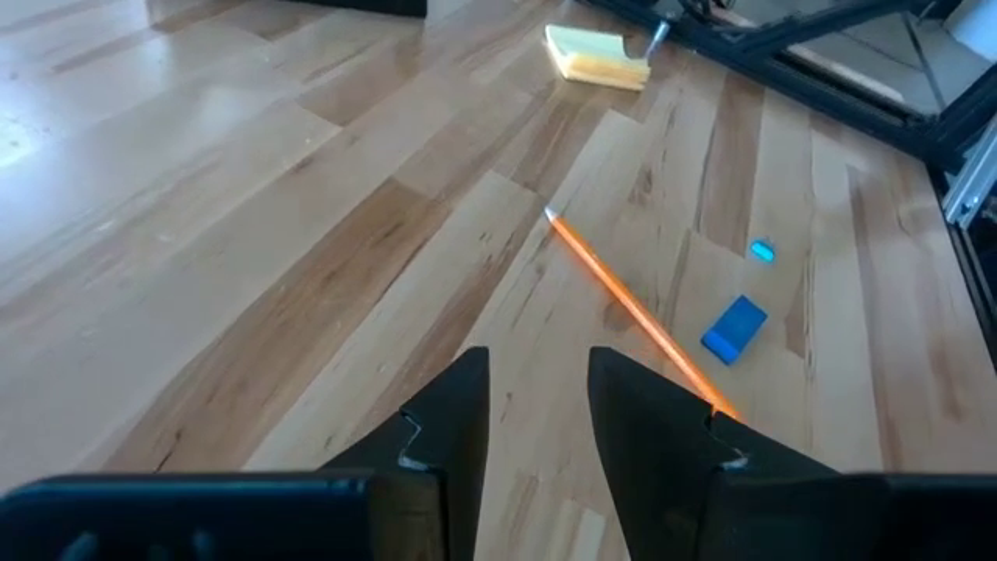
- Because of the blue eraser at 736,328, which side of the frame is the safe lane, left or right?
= left
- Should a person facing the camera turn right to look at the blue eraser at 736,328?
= no
